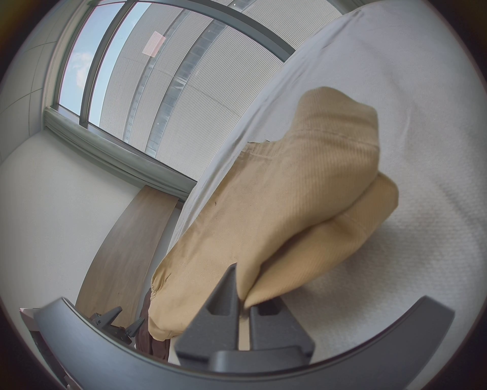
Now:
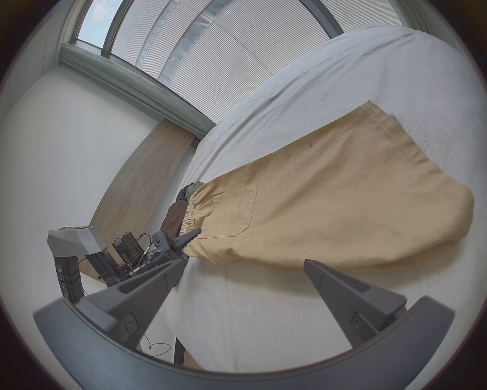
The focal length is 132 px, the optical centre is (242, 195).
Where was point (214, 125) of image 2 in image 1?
[195, 184]
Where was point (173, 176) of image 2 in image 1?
[159, 247]
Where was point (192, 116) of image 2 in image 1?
[171, 179]
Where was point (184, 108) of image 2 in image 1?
[161, 171]
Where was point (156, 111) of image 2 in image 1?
[135, 178]
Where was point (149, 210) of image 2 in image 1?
[135, 289]
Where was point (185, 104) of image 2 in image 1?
[162, 167]
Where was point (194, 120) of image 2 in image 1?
[174, 182]
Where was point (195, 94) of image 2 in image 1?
[171, 155]
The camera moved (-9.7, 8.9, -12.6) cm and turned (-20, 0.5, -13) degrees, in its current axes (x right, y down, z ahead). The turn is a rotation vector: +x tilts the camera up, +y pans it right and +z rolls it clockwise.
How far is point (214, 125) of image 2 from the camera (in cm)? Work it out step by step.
In image 1: (195, 184)
Lens distortion: too large to triangulate
Depth ≈ 124.2 cm
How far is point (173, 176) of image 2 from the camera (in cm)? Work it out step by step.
In image 1: (159, 247)
Lens distortion: too large to triangulate
Depth ≈ 108.4 cm
